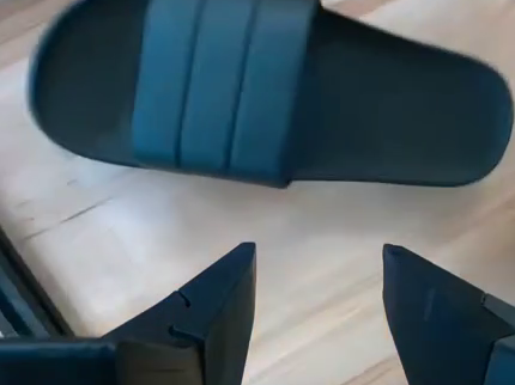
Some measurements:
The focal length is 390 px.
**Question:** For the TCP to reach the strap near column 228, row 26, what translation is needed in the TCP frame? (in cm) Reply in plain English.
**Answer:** 3.8 cm left, 6.7 cm up and 9.0 cm forward, relative to the hand.

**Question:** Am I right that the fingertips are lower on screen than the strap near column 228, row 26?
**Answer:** Yes.

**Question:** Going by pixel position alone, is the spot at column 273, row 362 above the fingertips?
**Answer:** No.

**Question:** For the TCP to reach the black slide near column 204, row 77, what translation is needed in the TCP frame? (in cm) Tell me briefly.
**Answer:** Estimate: 4.9 cm left, 4.6 cm up and 8.4 cm forward.

